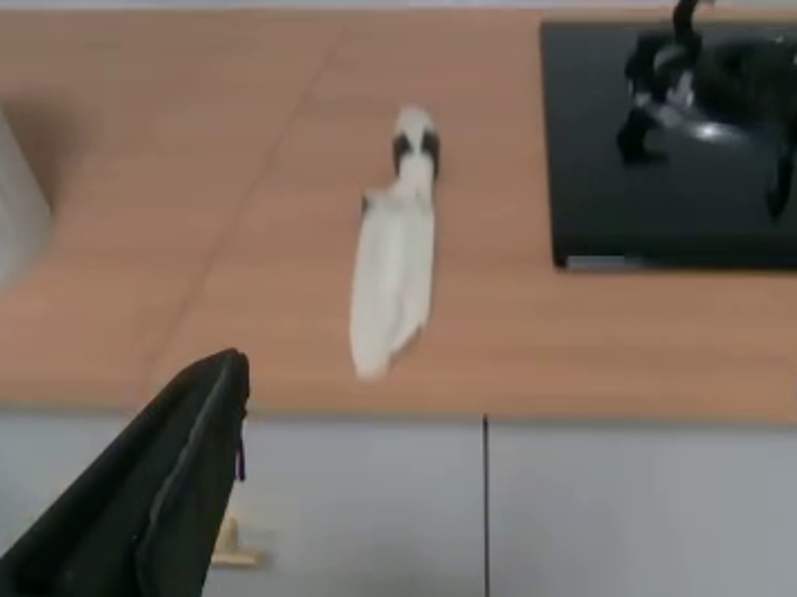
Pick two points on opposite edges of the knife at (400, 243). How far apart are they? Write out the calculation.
True size ≈ 4.0 cm
Edge pixels: (357, 240), (433, 247)
Apparent size = √((433 − 357)² + (247 − 240)²) = 76 px
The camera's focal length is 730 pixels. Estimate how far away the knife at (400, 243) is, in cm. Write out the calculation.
Distance from the camera = focal length × true size ÷ apparent size = 730 × 4.0 ÷ 76 = 38.4 cm
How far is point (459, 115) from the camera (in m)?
0.52
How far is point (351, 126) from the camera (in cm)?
51.6
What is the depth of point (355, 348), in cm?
33.0
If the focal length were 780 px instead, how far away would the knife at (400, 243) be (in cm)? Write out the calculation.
Distance from the camera = focal length × true size ÷ apparent size = 780 × 4.0 ÷ 76 = 41.1 cm
